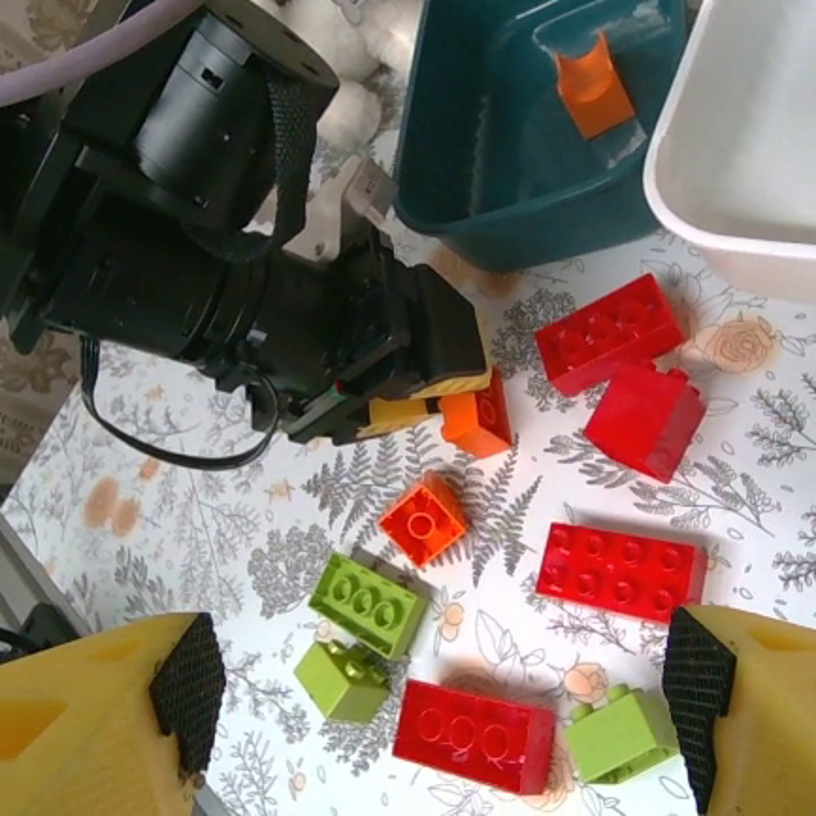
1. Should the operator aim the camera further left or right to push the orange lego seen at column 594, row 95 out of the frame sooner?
Left
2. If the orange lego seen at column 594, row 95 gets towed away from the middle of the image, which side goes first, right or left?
Right
